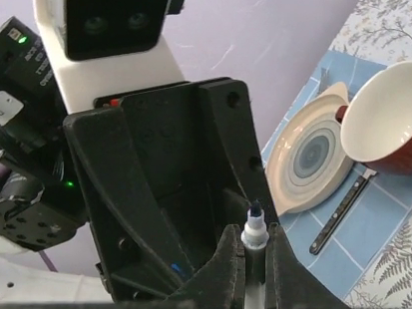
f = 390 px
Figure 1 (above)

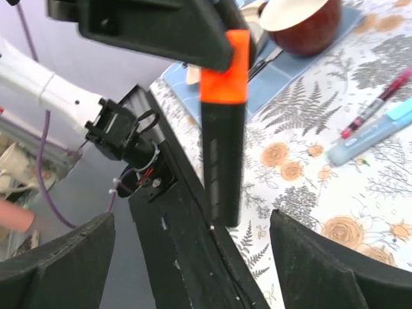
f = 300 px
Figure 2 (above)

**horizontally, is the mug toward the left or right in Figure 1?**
right

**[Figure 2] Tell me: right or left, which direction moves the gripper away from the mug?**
left

